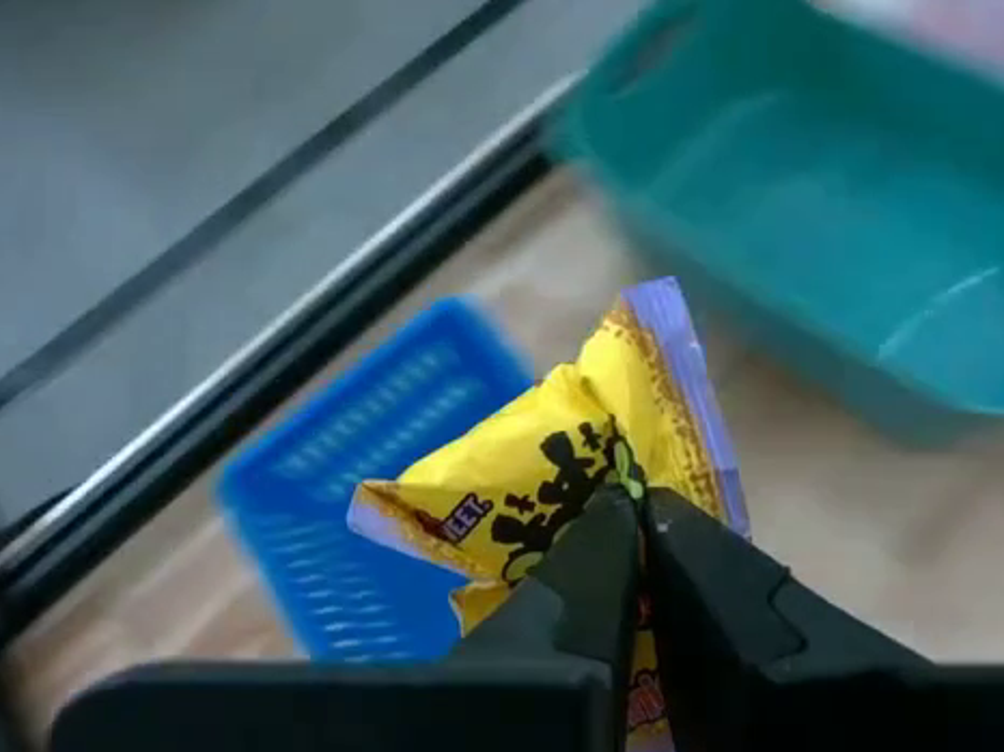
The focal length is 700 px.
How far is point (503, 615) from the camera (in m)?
0.066
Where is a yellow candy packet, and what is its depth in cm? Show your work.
Location: (615, 421)
Opposite edges: (353, 529), (713, 401)
Size in the image = sqrt((713 - 353)^2 + (529 - 401)^2) = 382 px
Actual size ≈ 5.8 cm
Depth = focal length * actual size / size in the image = 700 * 5.8 / 382 = 10.6 cm
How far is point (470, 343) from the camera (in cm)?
26.4
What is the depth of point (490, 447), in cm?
10.4
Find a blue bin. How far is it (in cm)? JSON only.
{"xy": [944, 235], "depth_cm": 29.4}
